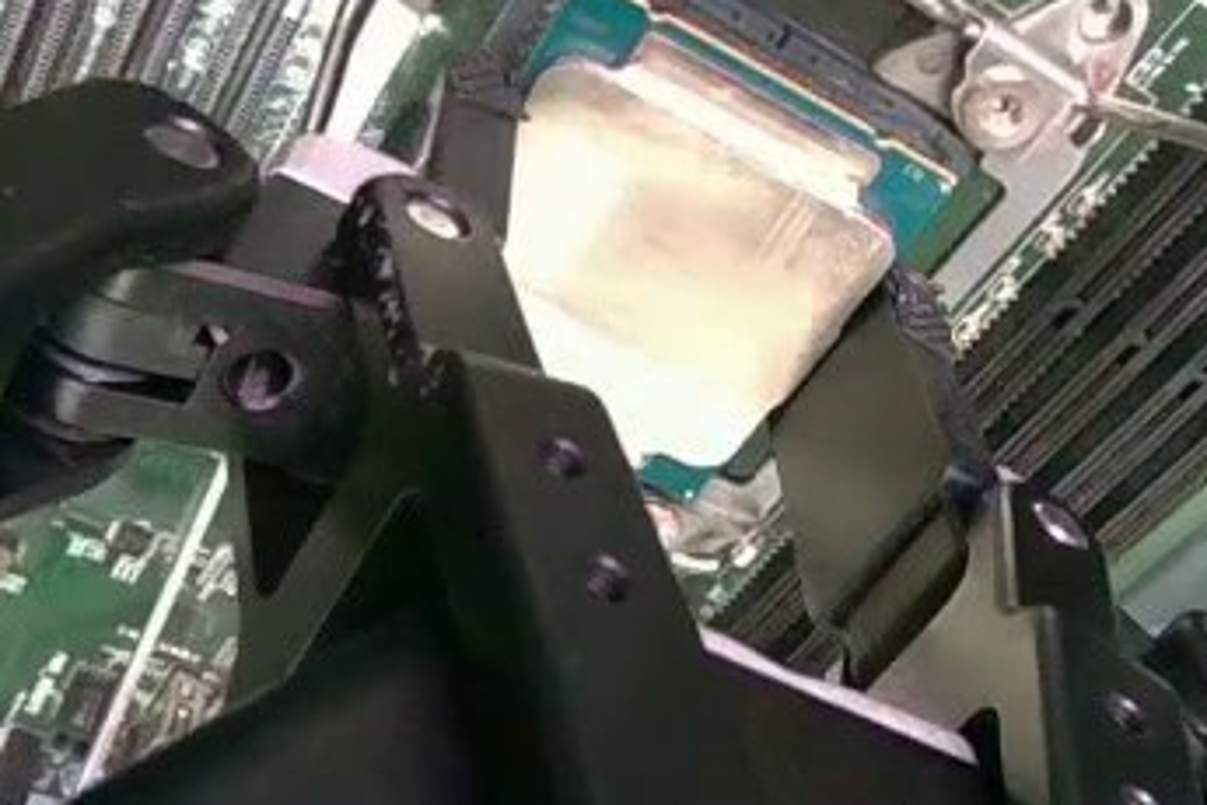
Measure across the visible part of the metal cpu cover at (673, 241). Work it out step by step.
Actual size ≈ 4.1 cm
Opposite edges: (524, 123), (817, 356)
Apparent size = √((817 - 524)² + (356 - 123)²) = 374 px
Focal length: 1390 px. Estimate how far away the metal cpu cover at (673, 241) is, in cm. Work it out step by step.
Distance from the camera = focal length · actual size / apparent size = 1390 · 4.1 / 374 = 15.2 cm
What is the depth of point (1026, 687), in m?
0.095
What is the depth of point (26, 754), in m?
0.217
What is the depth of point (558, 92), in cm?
13.6
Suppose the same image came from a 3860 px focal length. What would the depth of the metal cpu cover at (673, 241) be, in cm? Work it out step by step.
Distance from the camera = focal length · actual size / apparent size = 3860 · 4.1 / 374 = 42.3 cm
